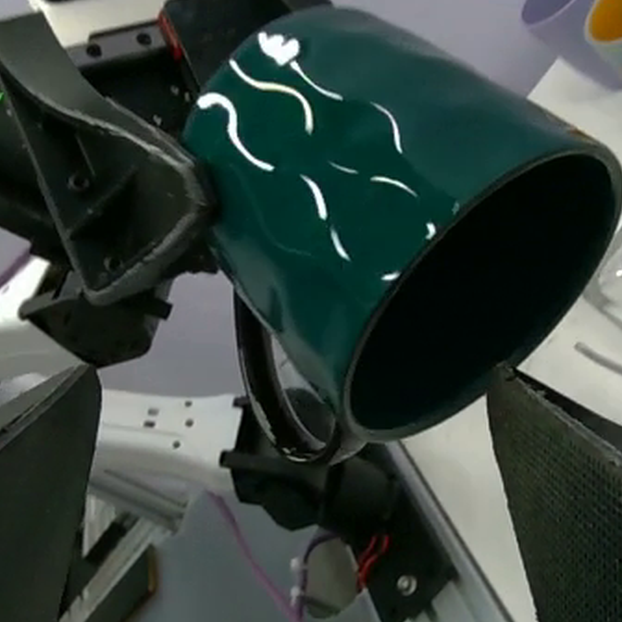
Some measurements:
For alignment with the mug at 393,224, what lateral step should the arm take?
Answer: right: 2.0cm
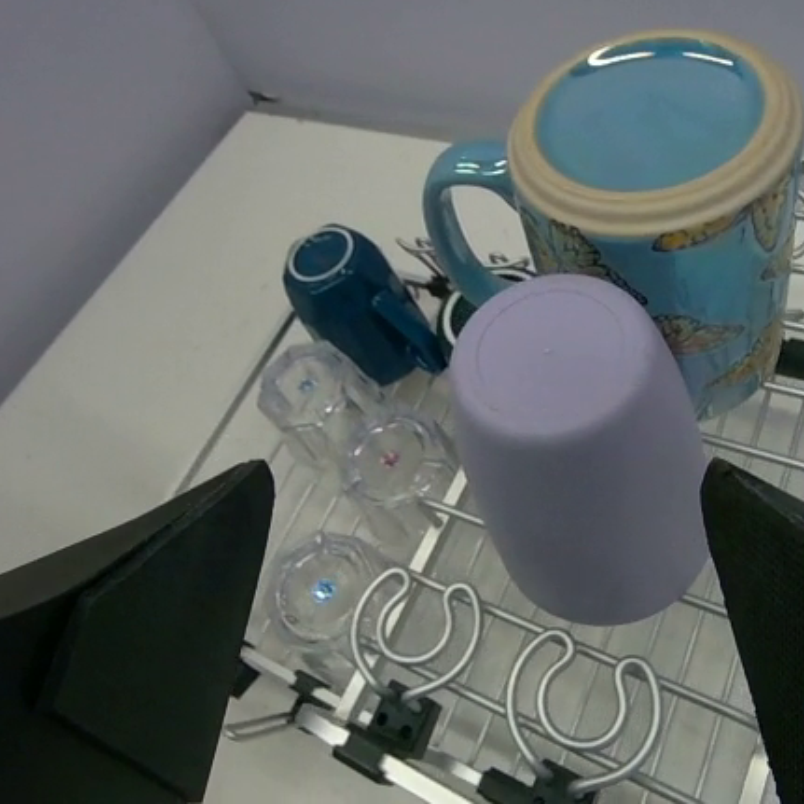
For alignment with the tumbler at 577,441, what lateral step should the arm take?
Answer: right: 2.2cm
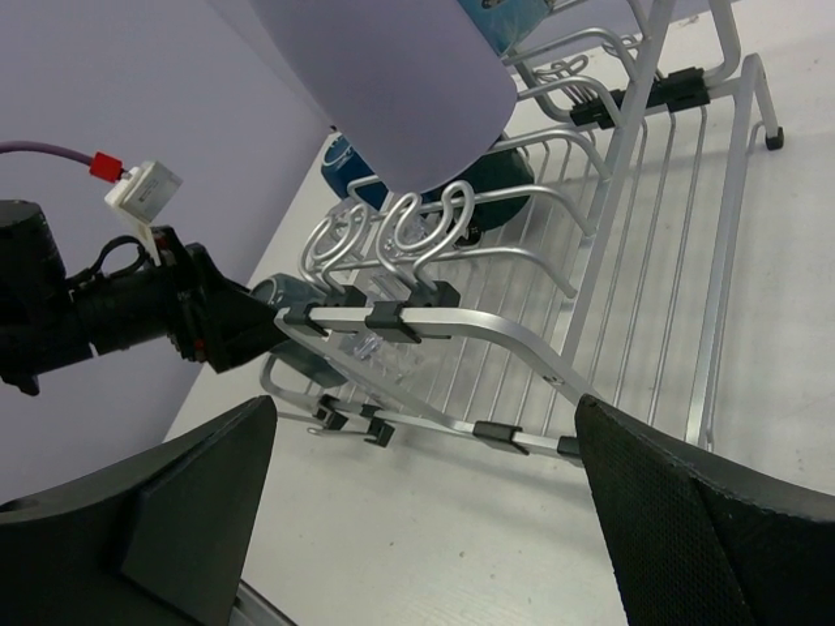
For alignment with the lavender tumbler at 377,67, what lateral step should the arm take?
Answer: left: 1.7cm
